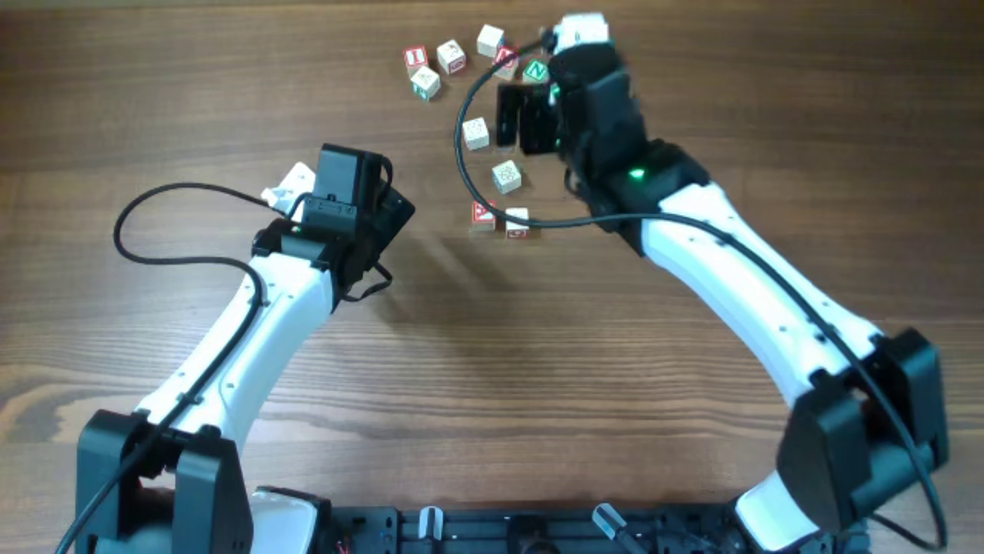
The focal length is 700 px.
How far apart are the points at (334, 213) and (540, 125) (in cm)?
21.9
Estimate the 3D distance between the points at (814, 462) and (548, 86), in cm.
41.4
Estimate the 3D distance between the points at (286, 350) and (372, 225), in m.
0.258
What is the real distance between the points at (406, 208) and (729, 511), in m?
0.461
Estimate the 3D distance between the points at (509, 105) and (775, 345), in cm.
36.2
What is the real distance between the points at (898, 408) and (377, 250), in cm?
51.2
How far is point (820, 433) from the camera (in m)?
0.412
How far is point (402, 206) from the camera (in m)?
0.783
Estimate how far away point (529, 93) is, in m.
0.676
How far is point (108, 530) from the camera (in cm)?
43.0
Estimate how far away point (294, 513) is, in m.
0.642
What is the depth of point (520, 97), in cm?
68.4
